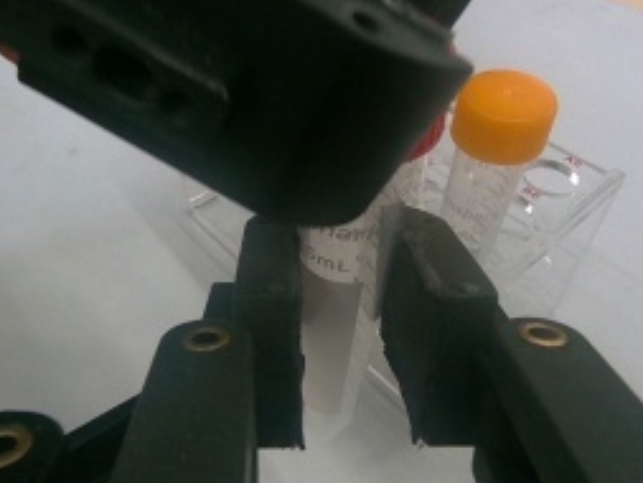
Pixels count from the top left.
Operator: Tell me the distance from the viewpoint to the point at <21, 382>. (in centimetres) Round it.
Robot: 21 cm
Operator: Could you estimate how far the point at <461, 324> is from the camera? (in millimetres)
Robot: 78 mm
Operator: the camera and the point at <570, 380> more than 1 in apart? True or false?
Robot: true
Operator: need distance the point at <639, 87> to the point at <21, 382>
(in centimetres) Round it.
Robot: 37 cm
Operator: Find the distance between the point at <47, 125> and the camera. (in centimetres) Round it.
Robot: 32 cm
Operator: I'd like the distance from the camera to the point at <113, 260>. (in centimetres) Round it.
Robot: 25 cm
